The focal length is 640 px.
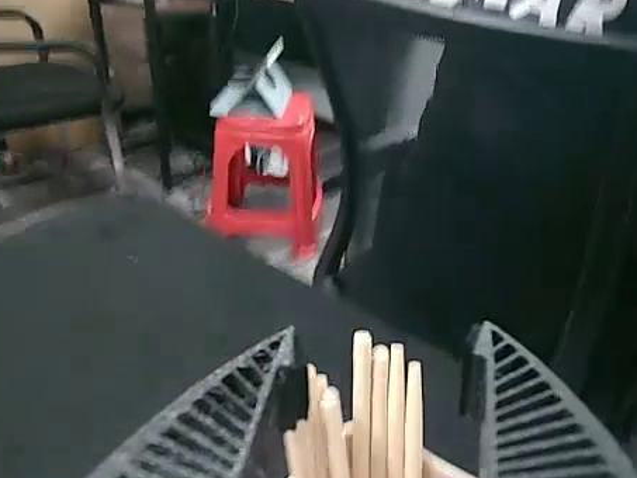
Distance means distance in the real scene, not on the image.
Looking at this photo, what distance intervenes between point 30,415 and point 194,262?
171 mm

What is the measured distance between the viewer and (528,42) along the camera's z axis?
52.9 centimetres

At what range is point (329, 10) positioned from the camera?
669mm

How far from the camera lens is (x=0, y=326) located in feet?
1.50

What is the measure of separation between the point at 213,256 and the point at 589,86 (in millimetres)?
337

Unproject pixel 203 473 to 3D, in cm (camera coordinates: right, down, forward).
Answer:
(-1.6, 3.3, 9.0)

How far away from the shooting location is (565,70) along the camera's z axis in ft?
1.69

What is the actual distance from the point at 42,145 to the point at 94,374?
6.852ft

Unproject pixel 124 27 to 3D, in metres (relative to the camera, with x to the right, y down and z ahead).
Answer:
(-0.668, -0.731, 2.253)

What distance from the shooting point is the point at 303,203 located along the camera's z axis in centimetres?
169.2

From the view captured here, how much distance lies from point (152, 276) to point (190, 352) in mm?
94

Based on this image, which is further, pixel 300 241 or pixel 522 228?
pixel 300 241

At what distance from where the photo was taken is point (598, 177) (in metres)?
0.54

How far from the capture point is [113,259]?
20.68 inches

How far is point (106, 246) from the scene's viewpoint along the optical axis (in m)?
0.54

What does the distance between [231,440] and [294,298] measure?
385 millimetres

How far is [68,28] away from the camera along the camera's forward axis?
225.0 cm

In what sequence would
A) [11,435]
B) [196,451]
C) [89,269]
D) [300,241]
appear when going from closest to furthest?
[196,451], [11,435], [89,269], [300,241]

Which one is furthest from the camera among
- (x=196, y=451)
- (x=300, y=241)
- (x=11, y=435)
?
(x=300, y=241)

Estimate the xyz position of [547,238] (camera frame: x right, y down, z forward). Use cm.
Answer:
(21.7, -0.1, 59.5)

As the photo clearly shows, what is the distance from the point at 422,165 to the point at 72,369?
39.7 cm

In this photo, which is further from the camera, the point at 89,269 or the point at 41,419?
the point at 89,269

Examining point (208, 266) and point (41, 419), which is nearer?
point (41, 419)
